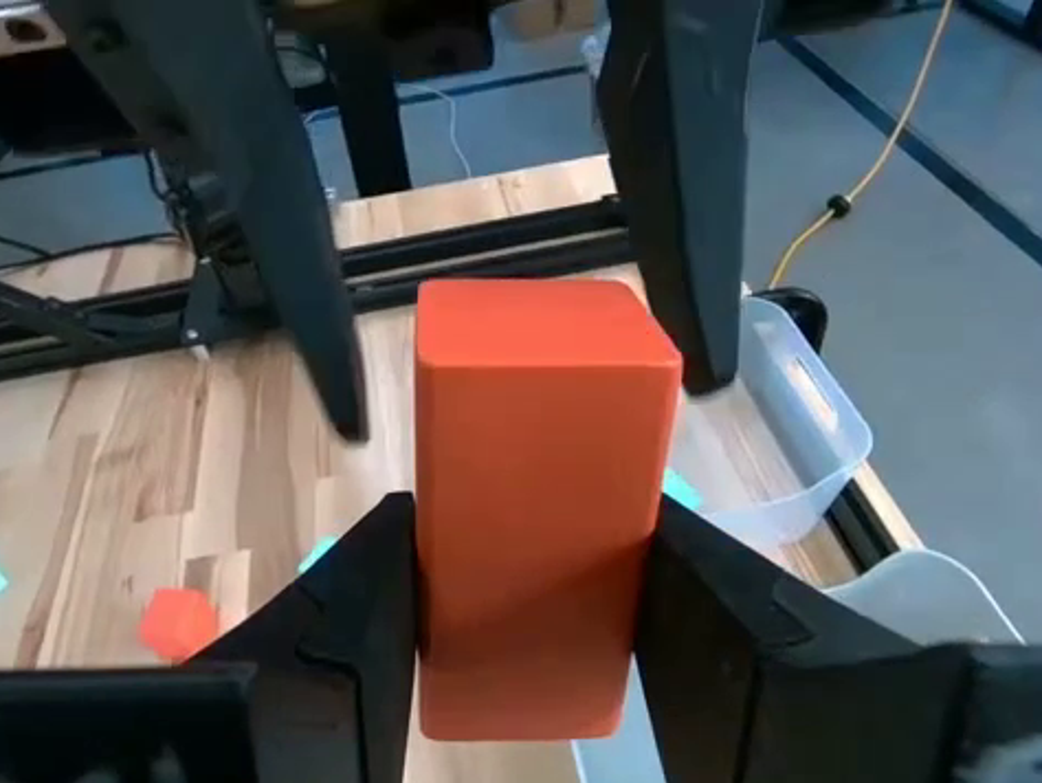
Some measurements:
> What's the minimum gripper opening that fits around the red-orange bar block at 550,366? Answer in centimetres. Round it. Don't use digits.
three centimetres
